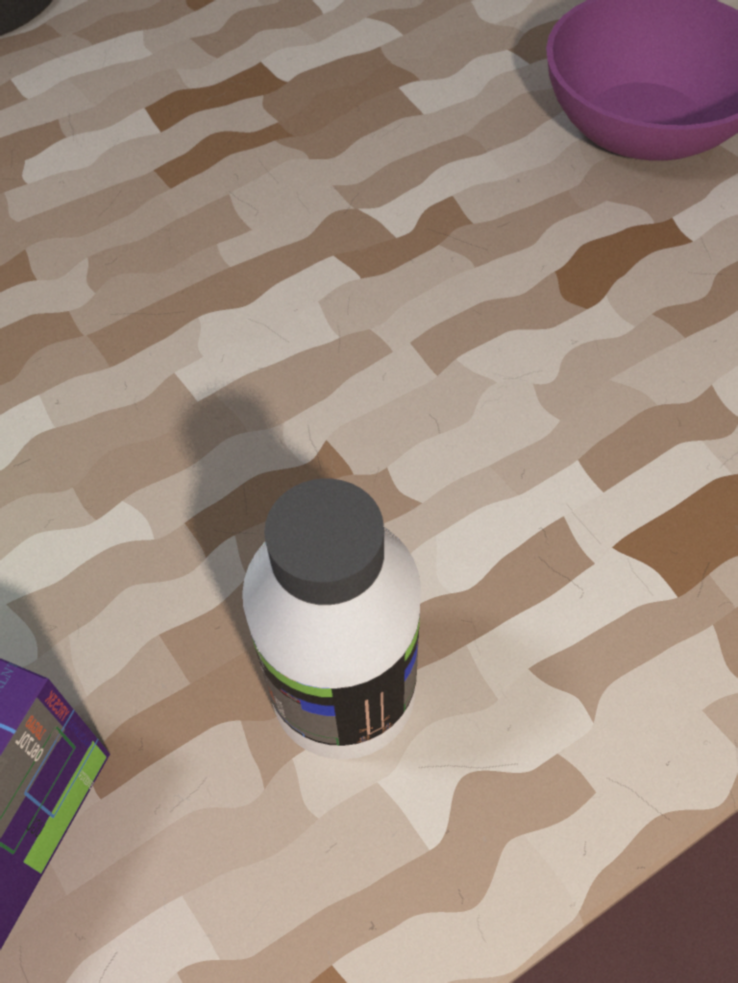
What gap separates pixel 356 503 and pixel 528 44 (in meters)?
0.385

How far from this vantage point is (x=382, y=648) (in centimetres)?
26.2

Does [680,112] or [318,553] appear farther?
[680,112]

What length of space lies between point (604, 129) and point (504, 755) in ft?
0.941

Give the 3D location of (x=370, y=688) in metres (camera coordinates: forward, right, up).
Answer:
(0.277, 0.000, -0.056)

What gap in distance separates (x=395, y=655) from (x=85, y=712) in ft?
0.422

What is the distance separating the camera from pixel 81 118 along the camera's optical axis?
50.6 cm

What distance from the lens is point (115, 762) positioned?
12.88 inches

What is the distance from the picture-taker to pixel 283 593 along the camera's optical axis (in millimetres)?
253

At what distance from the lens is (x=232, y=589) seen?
0.360m

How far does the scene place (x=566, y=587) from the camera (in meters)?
0.358

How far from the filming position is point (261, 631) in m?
0.264

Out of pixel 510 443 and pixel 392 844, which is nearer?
pixel 392 844

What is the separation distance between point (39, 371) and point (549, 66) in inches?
10.74

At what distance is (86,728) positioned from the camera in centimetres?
30.3

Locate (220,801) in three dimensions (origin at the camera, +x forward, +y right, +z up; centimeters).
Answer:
(32.0, -4.8, -10.1)

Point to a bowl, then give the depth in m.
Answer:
(648,75), 0.504 m

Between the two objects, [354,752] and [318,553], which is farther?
[354,752]
